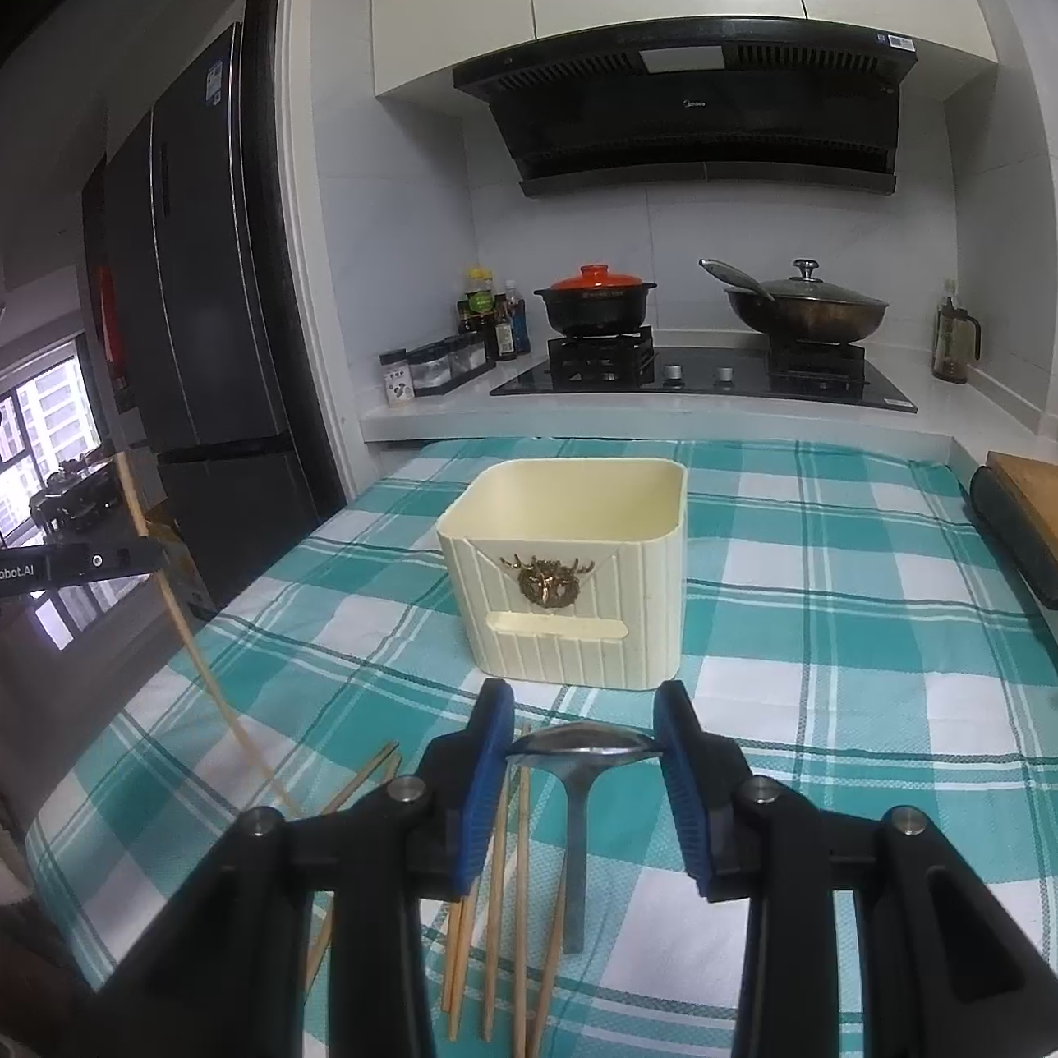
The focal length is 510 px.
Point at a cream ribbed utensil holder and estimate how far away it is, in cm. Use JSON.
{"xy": [574, 566], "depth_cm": 29.4}
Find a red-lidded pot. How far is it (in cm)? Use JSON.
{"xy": [599, 299], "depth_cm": 85.3}
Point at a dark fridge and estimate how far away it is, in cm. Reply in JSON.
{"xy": [204, 361], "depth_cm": 86.4}
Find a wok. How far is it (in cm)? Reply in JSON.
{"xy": [808, 307], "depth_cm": 69.2}
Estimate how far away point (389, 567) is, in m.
0.515
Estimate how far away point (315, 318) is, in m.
0.719
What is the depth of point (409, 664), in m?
0.388
